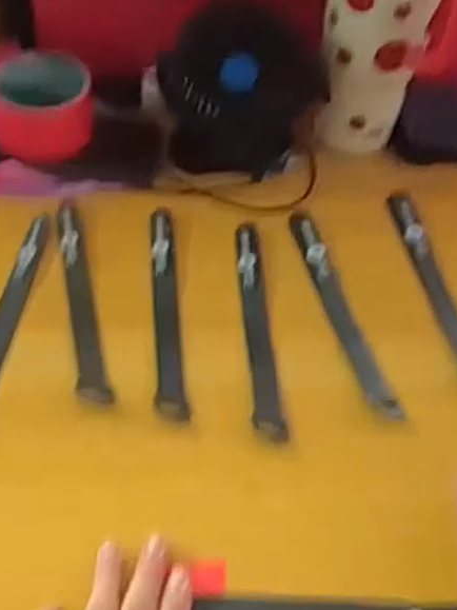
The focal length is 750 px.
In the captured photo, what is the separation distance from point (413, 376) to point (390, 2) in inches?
10.69

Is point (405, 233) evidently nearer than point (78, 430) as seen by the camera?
No

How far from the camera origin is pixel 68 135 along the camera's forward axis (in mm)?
634

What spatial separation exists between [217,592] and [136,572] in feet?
0.156

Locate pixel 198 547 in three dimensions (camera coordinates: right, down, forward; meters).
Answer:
(-0.018, 0.146, 0.451)

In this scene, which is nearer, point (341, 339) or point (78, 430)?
point (78, 430)

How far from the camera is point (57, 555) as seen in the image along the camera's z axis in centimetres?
44.9

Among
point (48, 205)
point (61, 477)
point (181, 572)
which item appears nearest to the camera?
point (181, 572)

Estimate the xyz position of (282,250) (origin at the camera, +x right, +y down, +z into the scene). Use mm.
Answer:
(42, -43, 596)

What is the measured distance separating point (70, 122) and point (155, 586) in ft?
1.277

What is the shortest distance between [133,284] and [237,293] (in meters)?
0.080

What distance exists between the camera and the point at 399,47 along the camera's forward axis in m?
0.580

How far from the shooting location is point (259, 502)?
1.529 feet

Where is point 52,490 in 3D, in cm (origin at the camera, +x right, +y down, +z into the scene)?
(-11.2, 11.8, 46.9)

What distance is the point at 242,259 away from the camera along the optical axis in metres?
0.590

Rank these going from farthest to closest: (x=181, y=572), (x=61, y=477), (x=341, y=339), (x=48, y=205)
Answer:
(x=48, y=205)
(x=341, y=339)
(x=61, y=477)
(x=181, y=572)

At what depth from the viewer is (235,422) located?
49.8 cm

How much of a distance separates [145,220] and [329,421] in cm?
22.5

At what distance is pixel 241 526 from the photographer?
45.8 cm

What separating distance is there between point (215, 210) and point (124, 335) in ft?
0.477

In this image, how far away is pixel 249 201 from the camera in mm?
629

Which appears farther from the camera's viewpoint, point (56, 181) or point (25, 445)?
point (56, 181)

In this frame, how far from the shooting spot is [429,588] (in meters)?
0.431
